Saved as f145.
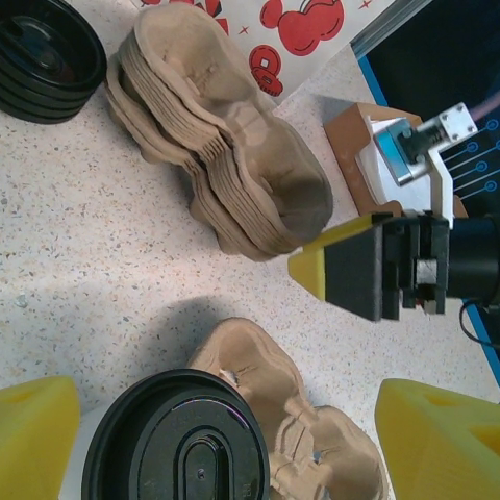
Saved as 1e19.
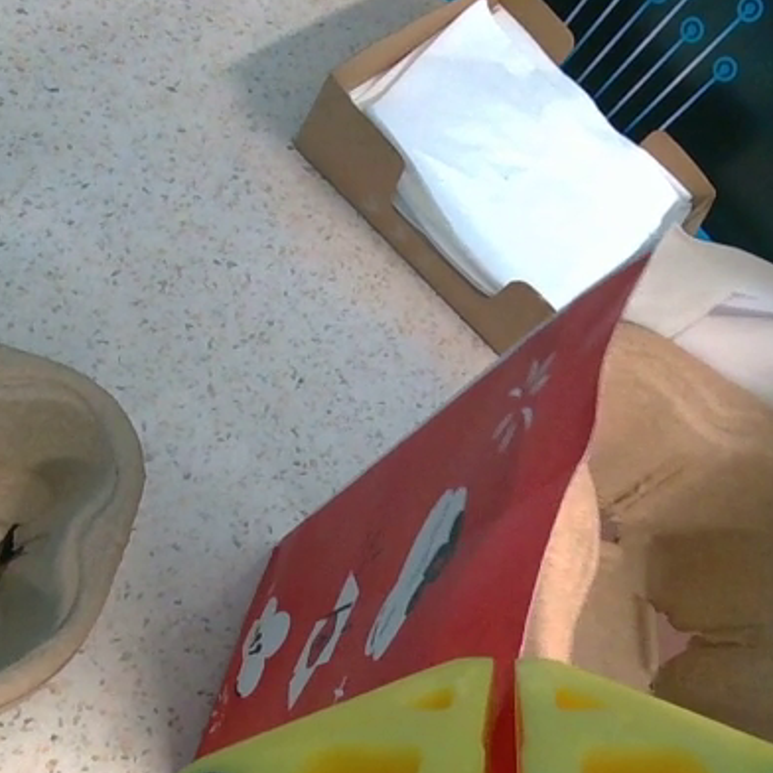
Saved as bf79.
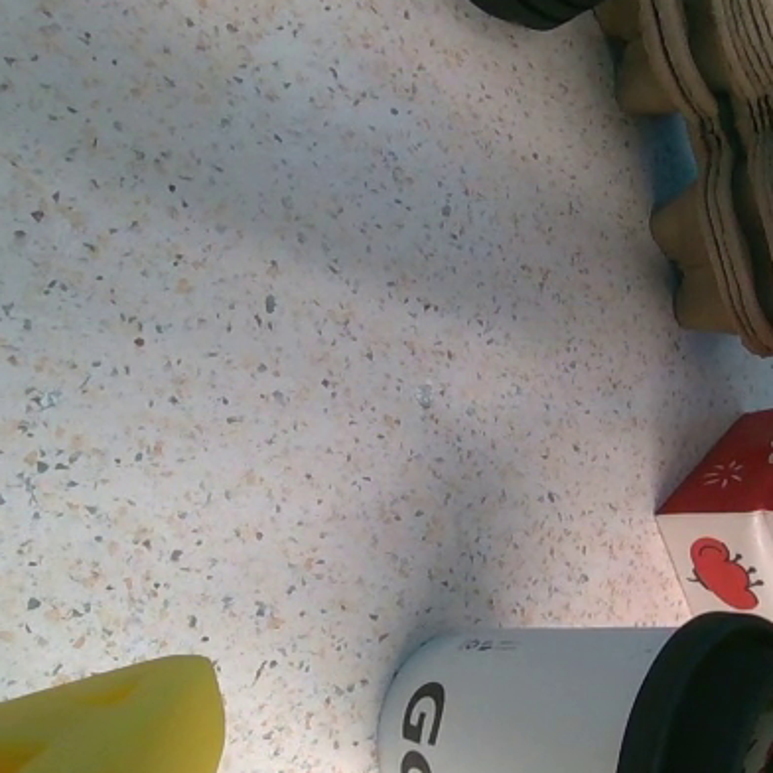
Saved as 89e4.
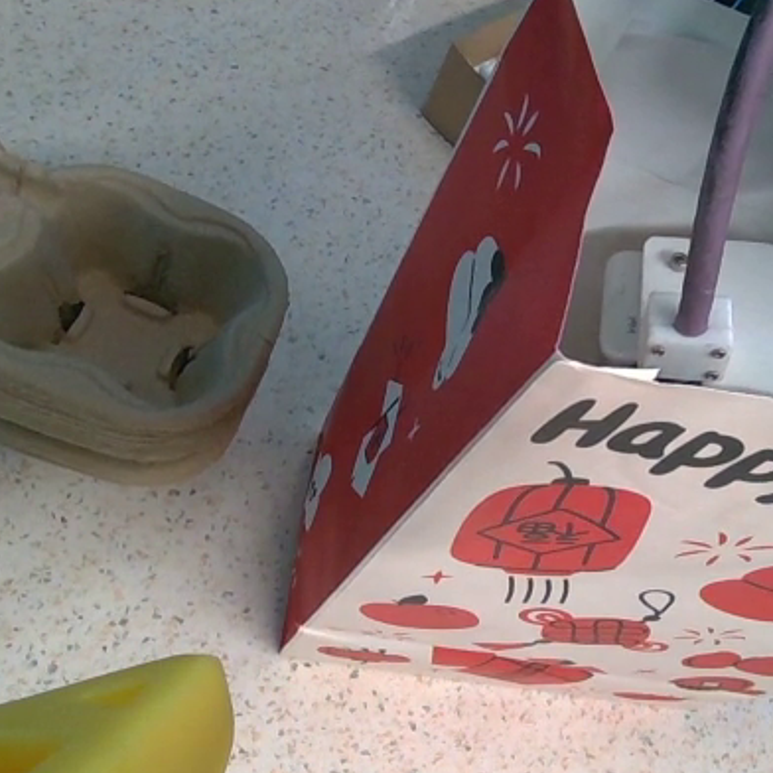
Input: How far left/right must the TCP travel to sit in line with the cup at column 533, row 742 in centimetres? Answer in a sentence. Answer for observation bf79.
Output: The horizontal offset in the image from the tool tip to the cup at column 533, row 742 is 0.8 cm to the right.
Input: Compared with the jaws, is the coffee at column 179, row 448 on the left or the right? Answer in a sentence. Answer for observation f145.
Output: To center on the coffee at column 179, row 448, the arm must translate left.
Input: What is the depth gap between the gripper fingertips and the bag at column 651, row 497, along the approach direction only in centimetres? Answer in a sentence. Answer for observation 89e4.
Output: The remaining forward travel before the fingers are even with the bag at column 651, row 497 is 7.1 cm.
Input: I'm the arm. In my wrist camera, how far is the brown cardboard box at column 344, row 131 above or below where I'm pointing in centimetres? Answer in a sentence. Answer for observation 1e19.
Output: The end-effector-frame vertical offset from the gripper line to the brown cardboard box at column 344, row 131 comes out to 2.3 cm up.
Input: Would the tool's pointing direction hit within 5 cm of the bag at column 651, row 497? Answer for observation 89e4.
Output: yes
